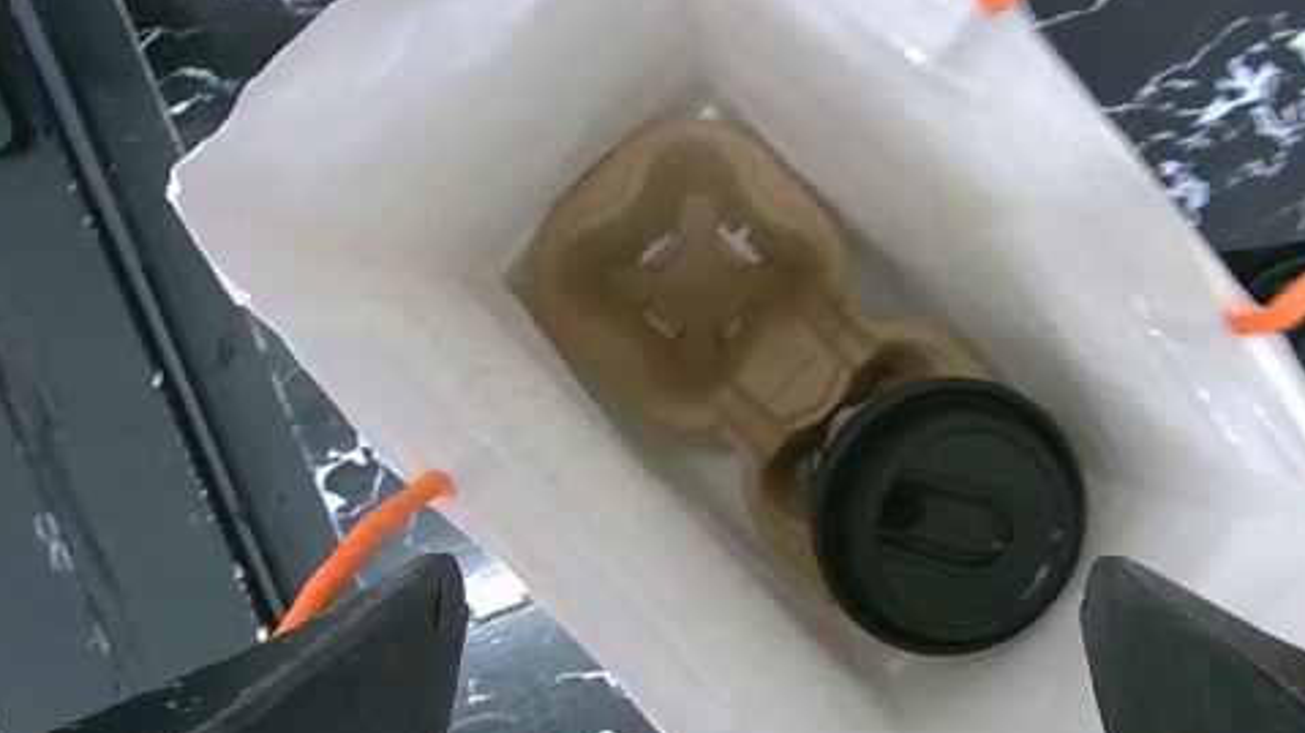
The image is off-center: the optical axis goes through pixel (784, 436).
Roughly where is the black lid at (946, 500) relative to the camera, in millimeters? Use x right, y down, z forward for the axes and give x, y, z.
(49, 19, 325)
